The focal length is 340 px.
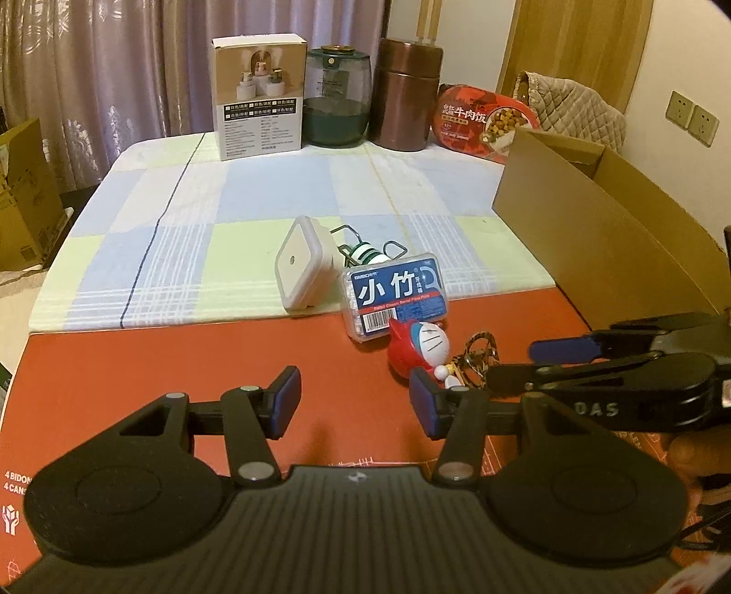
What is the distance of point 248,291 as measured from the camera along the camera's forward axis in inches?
11.74

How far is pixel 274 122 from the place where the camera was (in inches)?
18.00

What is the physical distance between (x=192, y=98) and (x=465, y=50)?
102.9 cm

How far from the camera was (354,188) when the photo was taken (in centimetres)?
44.0

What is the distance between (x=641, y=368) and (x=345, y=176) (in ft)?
1.403

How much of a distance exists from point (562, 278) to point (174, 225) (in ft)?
1.479

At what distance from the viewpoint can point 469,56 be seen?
0.663 m

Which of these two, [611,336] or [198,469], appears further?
[611,336]

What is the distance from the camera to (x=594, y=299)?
0.297 m

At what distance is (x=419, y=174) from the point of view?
491mm

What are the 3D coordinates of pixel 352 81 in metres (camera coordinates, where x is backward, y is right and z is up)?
(-0.457, -0.009, 0.325)

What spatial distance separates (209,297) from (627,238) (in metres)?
0.388

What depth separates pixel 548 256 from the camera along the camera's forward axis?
14.07 inches

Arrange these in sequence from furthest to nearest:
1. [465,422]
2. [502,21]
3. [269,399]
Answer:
[502,21] > [269,399] > [465,422]

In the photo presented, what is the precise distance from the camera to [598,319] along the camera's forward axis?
0.294m

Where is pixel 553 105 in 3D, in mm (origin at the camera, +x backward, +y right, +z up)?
(-586, 431, 413)

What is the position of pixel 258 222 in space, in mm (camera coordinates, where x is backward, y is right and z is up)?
(-369, -112, 78)

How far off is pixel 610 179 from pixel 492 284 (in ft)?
1.070

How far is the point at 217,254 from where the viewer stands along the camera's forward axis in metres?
0.327

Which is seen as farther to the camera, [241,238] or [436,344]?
[241,238]

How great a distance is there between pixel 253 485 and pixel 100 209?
0.475 m

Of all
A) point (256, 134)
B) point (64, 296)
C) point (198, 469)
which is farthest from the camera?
point (256, 134)

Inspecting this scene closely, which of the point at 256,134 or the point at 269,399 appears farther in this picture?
the point at 256,134
